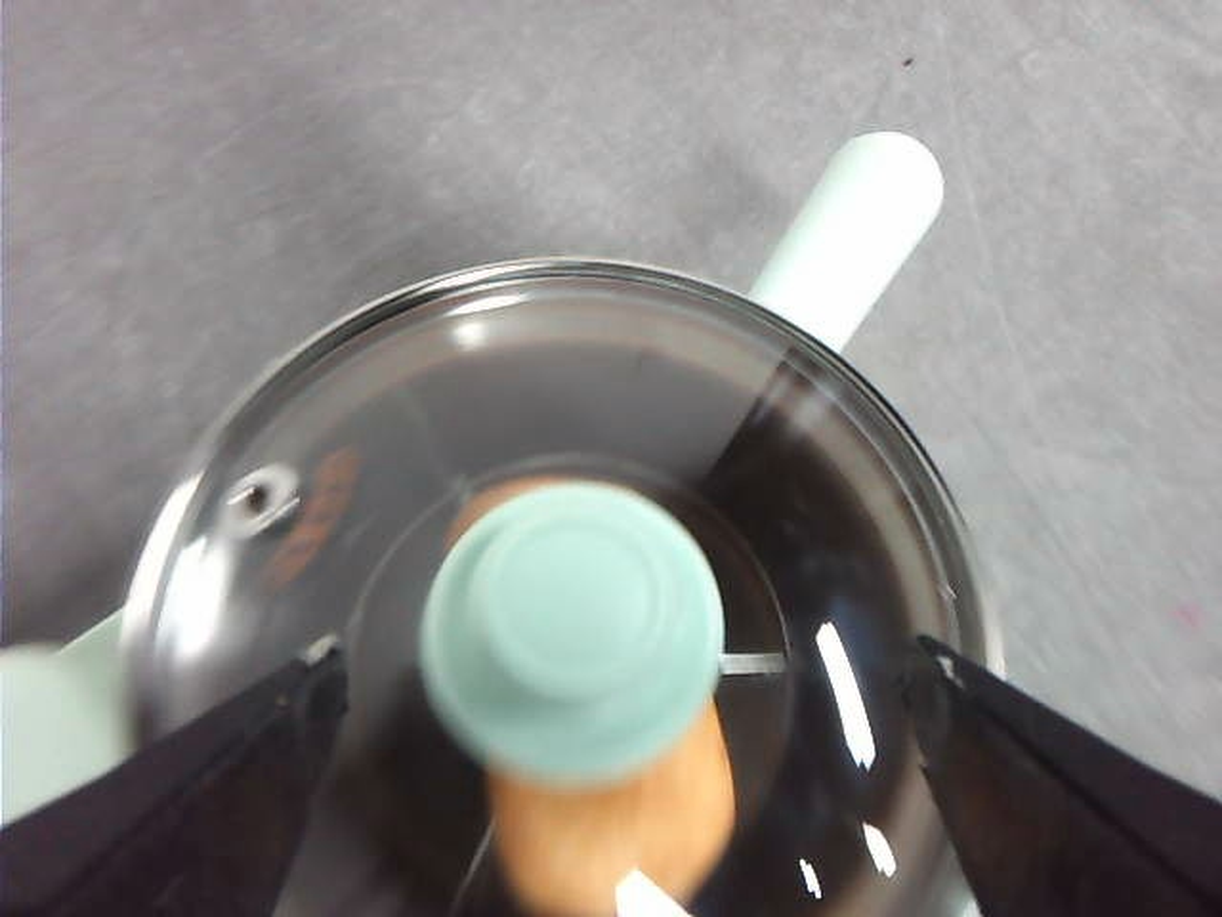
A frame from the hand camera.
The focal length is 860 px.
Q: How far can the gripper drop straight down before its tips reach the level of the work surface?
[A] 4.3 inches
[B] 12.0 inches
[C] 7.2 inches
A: C
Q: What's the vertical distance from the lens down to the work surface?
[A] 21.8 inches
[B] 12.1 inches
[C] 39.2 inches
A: B
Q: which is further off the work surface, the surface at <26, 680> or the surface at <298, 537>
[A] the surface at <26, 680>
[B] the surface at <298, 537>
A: B
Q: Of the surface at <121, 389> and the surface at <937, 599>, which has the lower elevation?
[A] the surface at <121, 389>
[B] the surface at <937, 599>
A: A
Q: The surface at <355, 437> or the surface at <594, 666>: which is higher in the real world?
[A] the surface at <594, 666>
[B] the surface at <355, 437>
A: A
